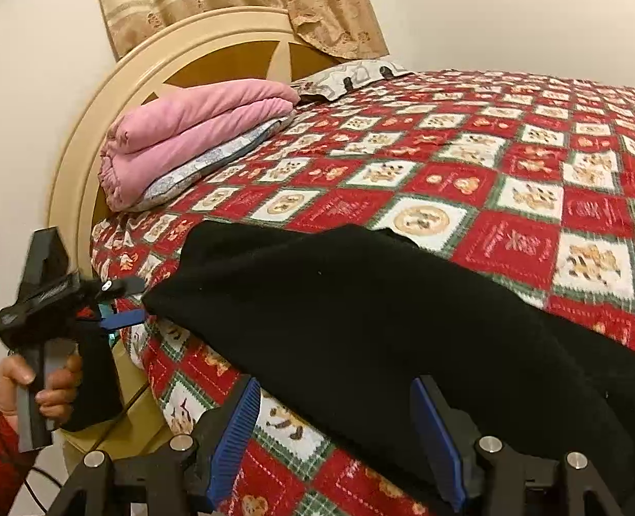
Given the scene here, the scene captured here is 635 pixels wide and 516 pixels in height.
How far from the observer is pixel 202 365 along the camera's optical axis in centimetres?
25.9

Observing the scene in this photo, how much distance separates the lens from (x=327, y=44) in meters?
1.299

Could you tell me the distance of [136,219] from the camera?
0.691 meters

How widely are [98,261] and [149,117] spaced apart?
1.192ft

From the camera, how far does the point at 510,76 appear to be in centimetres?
84.6

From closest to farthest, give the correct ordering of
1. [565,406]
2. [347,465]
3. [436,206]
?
[565,406] → [347,465] → [436,206]

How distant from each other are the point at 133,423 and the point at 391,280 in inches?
33.30

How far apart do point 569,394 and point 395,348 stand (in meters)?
0.110

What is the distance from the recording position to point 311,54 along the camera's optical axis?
1.275 m

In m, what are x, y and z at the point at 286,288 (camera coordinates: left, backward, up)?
(0.024, -0.247, -0.024)

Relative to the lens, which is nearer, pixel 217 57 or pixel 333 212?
pixel 333 212

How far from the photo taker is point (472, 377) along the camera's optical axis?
0.490ft

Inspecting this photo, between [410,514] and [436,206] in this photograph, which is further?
[436,206]

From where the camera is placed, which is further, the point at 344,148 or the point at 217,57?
the point at 217,57

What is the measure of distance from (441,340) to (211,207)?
1.423ft

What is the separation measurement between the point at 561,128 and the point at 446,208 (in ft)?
1.199

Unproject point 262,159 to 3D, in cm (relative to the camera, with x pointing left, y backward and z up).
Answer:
(11.6, -64.3, 21.0)

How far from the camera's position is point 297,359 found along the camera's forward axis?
21.1 cm

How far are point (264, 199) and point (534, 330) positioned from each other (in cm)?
37.8

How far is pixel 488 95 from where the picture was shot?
62.6 cm

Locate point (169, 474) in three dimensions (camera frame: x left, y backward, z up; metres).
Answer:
(0.036, -0.056, -0.050)

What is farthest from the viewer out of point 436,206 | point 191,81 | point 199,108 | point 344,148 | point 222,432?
point 191,81

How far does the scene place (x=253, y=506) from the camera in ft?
0.516
